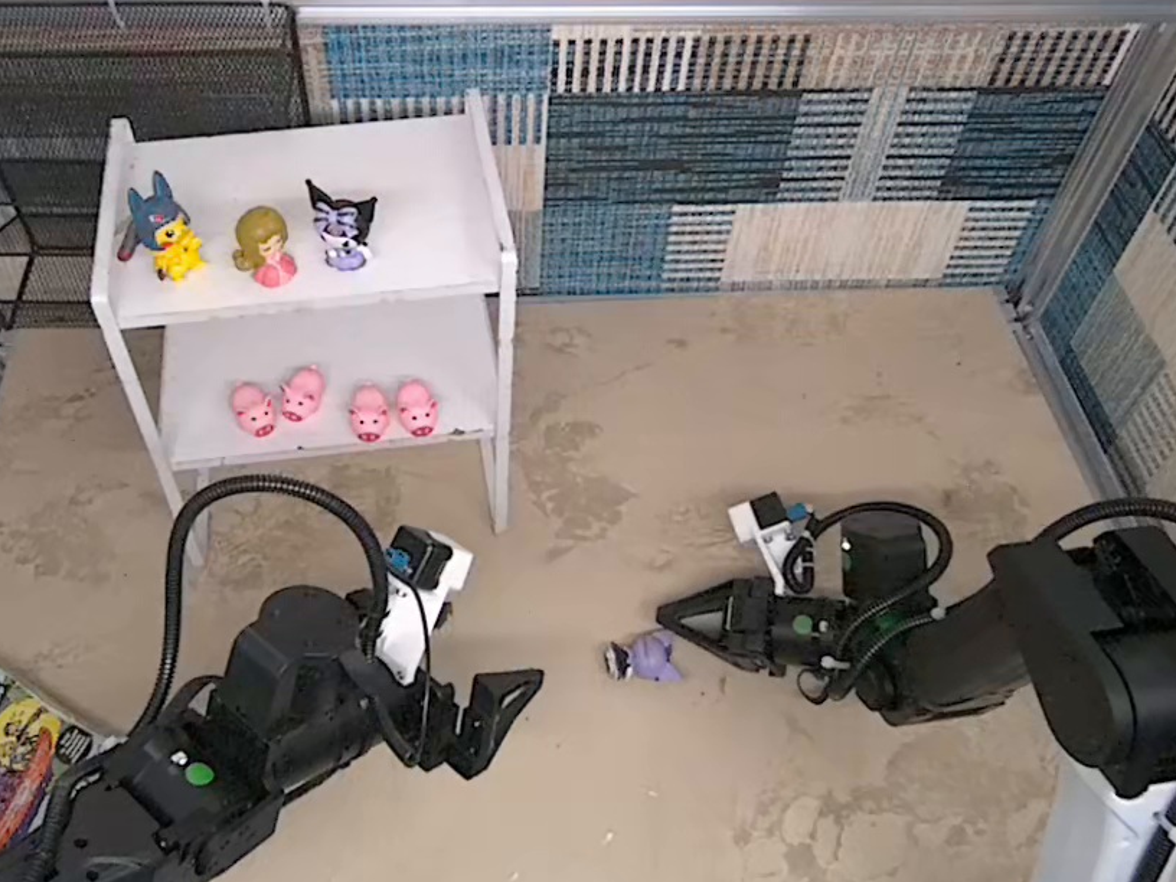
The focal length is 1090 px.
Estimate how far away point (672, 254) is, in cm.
123.5
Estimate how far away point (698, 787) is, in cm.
88.4
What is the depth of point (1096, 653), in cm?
54.1
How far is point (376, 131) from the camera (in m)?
0.88
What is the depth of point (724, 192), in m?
1.17
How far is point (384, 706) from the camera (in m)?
0.68
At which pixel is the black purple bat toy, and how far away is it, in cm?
(342, 224), 74.9 cm
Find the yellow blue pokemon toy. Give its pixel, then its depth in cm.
(159, 226), 75.1 cm
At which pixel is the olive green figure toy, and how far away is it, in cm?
(261, 252), 76.2 cm
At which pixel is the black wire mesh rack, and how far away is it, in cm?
(22, 105), 105.8 cm
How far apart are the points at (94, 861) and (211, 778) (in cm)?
7.6
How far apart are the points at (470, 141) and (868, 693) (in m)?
0.51
